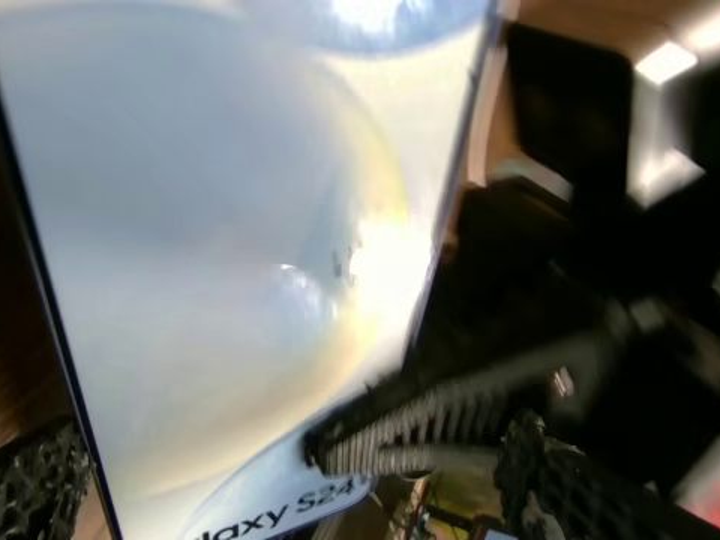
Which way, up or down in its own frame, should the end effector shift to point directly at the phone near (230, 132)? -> Up.
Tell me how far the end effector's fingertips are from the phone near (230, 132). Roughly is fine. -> Approximately 2 in.
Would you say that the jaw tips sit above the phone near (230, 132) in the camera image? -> No.
